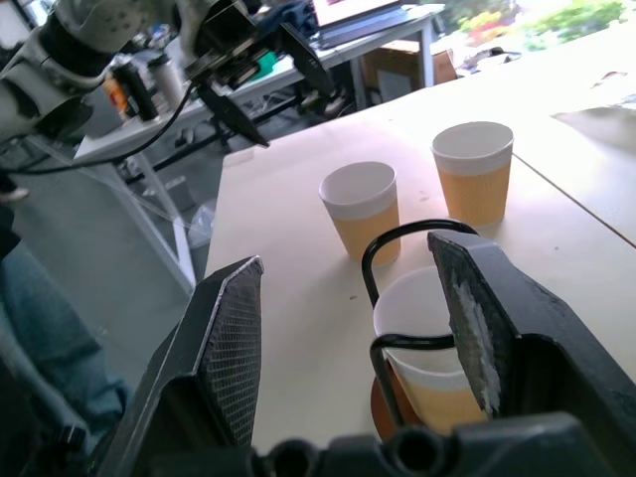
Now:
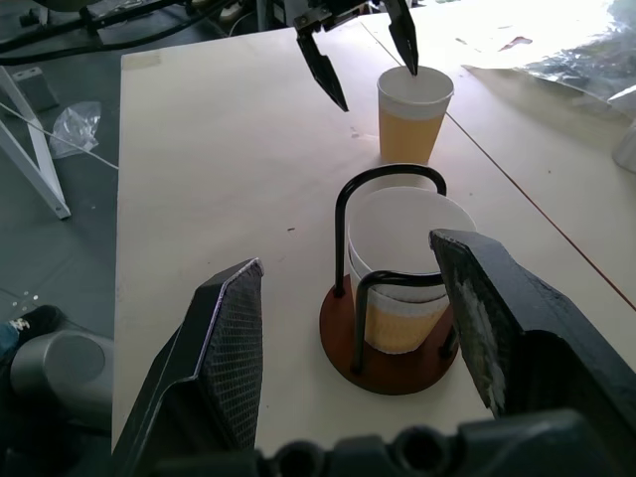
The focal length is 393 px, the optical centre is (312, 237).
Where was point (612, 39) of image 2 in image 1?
out of view
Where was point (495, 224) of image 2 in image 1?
[587, 279]
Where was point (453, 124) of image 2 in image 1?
[532, 174]
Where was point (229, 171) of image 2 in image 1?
[298, 245]
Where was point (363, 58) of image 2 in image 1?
[435, 124]
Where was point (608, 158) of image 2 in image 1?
out of view
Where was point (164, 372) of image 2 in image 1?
on the gripper
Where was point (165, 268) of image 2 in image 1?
hidden
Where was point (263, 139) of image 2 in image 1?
hidden
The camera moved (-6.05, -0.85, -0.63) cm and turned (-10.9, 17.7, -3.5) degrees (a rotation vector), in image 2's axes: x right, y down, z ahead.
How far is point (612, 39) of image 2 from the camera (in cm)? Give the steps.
Match in image 1: out of view, so can't triangulate
Depth: about 56.3 cm
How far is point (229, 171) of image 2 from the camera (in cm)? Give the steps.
Match in image 1: (298, 245)
Lens distortion: small
Corrected for the turn = (298, 245) rotated by (10.9, -17.7, 3.5) degrees = (171, 162)
Disparity in x = 171 - 229 = -58 px
Pixels from centre = 171 - 312 = -141 px
Depth = (focal length * move right - pixels from centre * move ahead) / disparity = (393 * (-6.05) - (-141) * (-0.63)) / (-58) = (-2377.65 - 88.83) / (-58) = -2466.48 / (-58) = 42.5 cm
